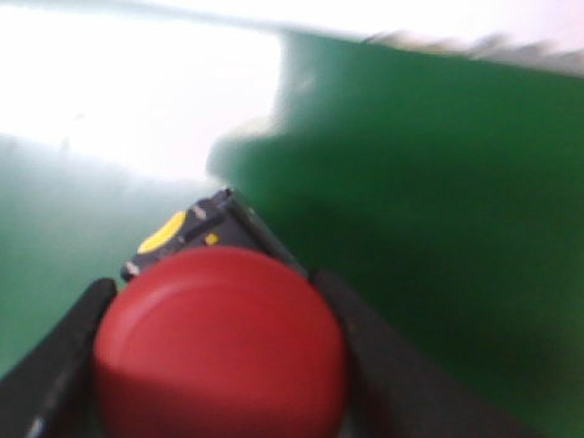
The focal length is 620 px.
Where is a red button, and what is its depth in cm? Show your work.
Pixel: (220, 360)
Edge pixels: (93, 358), (346, 358)
Apparent span = 346 - 93 = 253 px
Actual span ≈ 3.5 cm
Distance from the camera = focal length * actual span / apparent span = 620 * 3.5 / 253 = 8.6 cm
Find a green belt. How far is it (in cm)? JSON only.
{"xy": [0, 246], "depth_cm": 21.5}
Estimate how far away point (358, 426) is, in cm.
8.3
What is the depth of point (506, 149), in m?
0.20
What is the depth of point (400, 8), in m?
0.27
